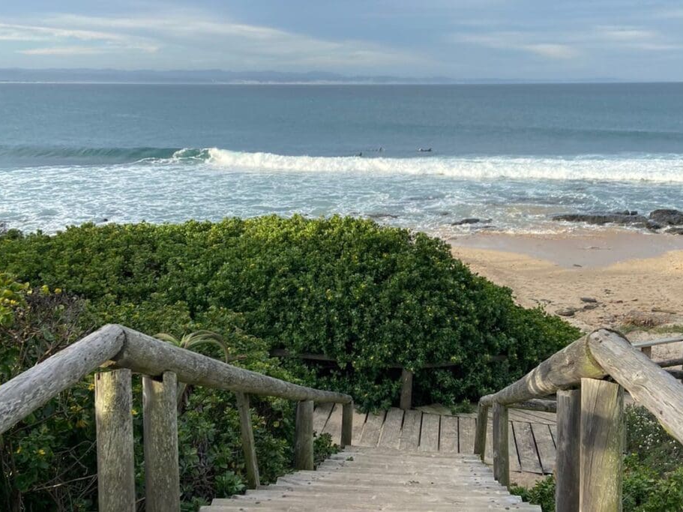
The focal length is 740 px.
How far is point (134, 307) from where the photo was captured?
22.0ft

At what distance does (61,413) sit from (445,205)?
1045 inches

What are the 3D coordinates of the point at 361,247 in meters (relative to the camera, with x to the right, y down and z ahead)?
(0.24, -0.10, 8.75)

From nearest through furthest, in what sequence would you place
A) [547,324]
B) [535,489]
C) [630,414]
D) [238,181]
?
[535,489]
[630,414]
[547,324]
[238,181]

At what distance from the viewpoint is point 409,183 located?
34.3m

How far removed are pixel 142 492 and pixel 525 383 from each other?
5.66 ft

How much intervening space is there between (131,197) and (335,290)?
22598 mm

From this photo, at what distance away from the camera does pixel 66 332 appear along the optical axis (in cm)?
303

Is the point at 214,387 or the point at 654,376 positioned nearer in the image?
the point at 654,376

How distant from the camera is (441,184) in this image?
1349 inches

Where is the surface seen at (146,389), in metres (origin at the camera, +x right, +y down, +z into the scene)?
(-0.60, 0.41, 2.30)

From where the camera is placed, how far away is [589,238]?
23013 millimetres

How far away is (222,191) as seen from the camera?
31179 millimetres

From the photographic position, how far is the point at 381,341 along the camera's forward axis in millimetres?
8227

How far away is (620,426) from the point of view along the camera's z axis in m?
2.14

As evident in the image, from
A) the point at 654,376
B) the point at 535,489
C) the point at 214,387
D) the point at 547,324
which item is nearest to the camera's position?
the point at 654,376

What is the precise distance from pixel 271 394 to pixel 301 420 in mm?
1157

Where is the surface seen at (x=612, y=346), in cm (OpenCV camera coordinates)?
(77, 26, 208)

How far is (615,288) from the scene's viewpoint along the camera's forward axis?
57.7 feet

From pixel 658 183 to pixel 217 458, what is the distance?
114 feet

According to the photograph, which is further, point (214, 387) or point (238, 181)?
point (238, 181)

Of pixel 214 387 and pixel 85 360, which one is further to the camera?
pixel 214 387

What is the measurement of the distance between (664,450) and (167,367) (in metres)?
5.92
